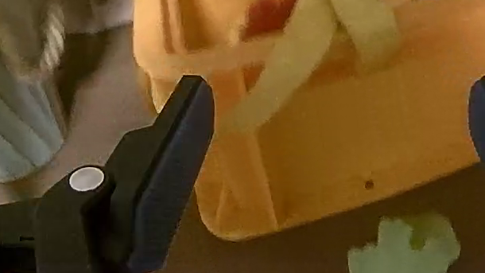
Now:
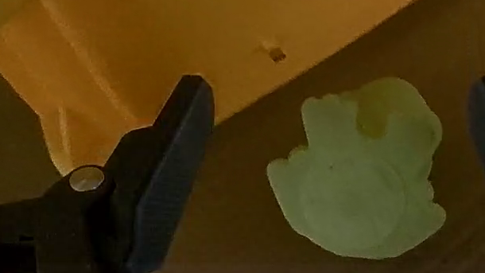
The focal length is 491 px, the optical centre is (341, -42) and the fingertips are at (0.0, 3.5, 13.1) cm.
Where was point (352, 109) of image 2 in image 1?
[409, 230]
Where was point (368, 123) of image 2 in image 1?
[416, 240]
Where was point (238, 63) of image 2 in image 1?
[343, 185]
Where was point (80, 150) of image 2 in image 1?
[225, 220]
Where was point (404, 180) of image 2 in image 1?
out of view
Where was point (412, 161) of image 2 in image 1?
[437, 265]
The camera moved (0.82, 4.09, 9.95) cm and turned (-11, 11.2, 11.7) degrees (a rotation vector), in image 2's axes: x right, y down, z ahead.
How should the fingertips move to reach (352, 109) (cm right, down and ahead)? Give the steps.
Same point in image 1: (409, 230)
Lens distortion: too large to triangulate
Depth by eye ≈ 14.3 cm
Right of the camera ≈ 0.3 cm
Down from the camera ≈ 4.6 cm
From the fingertips = (right, down, depth) − fingertips = (0.3, 4.6, 14.3) − (0.0, 3.5, 13.1) = (0.3, 1.1, 1.2) cm
If I closed now, would that point be between the fingertips? maybe
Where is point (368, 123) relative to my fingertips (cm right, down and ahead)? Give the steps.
Same point in image 1: (416, 240)
Lens distortion: too large to triangulate
Depth by eye ≈ 14.2 cm
Right of the camera ≈ 0.8 cm
Down from the camera ≈ 5.0 cm
From the fingertips = (right, down, depth) − fingertips = (0.8, 5.0, 14.2) − (0.0, 3.5, 13.1) = (0.8, 1.5, 1.1) cm
If I closed now, would that point be between the fingertips? maybe
